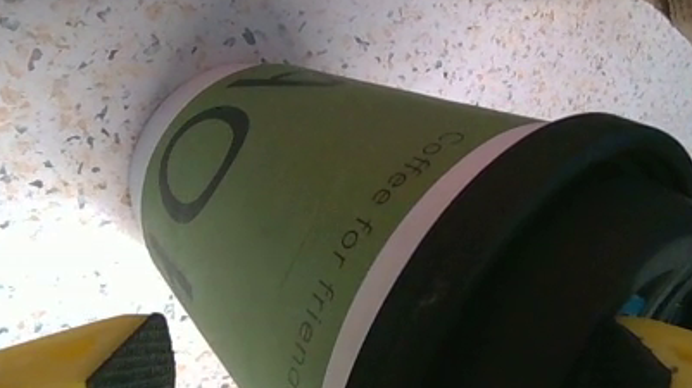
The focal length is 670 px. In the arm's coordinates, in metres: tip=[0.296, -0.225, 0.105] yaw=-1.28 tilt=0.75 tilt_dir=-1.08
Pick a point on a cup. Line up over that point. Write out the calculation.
Cup: at (301, 207)
Spot straight below the gripper: (376, 350)
Gap right in the picture ≈ 0.006 m (as if seen from straight overhead; perspective puts the point's pixel left of the landing spot)
Gap up in the picture ≈ 0.011 m
Picture right, in the arm's axes = (cos(yaw), sin(yaw)) = (cos(-1.28), sin(-1.28)) = (0.287, -0.958)
Picture up, in the arm's axes = (-sin(yaw), cos(yaw)) = (0.958, 0.287)
Move = gap right × picture right + gap up × picture up = 0.006 × (0.287, -0.958) + 0.011 × (0.958, 0.287) = (0.012, -0.003) m
Goal = tip + move = (0.296, -0.225) + (0.012, -0.003) = (0.308, -0.228) m
Distance to move = √(0.012² + (-0.003)²) = 0.012 m
Lined up already (within 0.02 m)? 0.012 < 0.02, so yes
